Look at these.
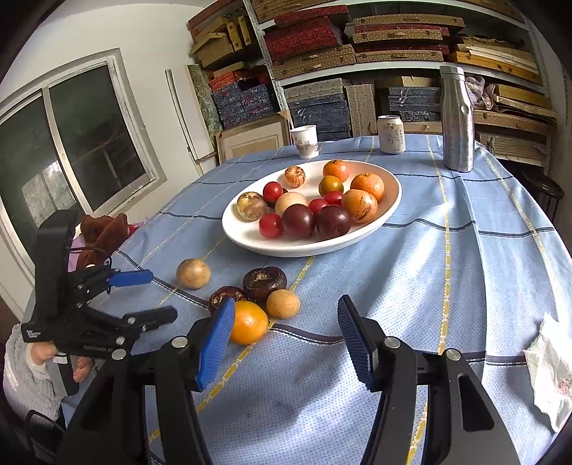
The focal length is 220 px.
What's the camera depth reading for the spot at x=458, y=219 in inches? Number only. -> 8.6
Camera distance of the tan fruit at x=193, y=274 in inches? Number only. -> 9.4
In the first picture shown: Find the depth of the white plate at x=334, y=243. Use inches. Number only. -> 7.9
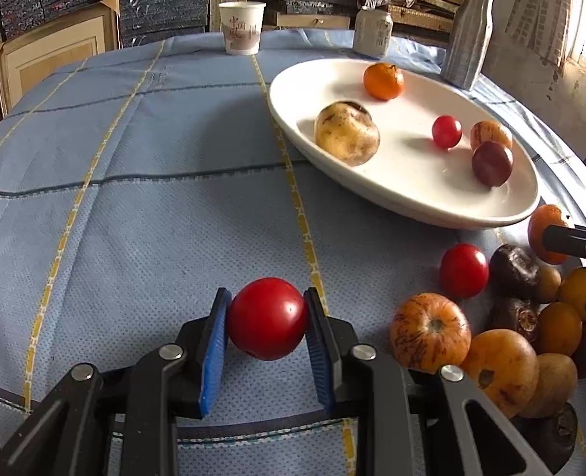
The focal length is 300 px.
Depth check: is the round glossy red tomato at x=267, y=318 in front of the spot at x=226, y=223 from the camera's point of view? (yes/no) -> yes
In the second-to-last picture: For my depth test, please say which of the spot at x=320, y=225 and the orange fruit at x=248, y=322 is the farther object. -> spot at x=320, y=225
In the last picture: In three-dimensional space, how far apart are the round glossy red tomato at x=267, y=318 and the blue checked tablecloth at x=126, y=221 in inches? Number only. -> 4.8
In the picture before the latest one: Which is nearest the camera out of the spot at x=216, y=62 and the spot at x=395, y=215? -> spot at x=395, y=215
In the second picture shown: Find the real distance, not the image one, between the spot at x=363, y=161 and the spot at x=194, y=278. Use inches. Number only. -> 5.0
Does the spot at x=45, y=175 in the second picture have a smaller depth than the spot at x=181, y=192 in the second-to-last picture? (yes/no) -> yes
